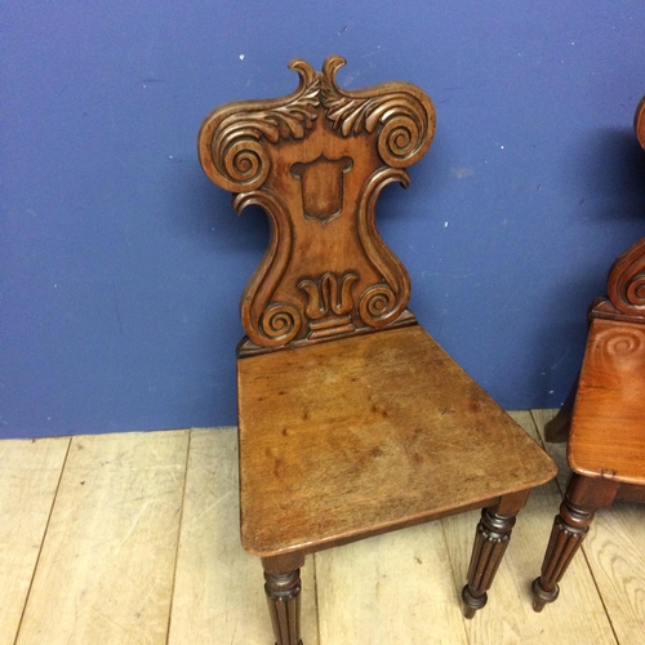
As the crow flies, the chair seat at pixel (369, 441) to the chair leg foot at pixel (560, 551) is 0.4 metres.
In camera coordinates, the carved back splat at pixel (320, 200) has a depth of 1.4 metres.
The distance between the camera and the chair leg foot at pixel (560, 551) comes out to 1.5 metres.
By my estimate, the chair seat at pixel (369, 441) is 1.4 metres from the camera.
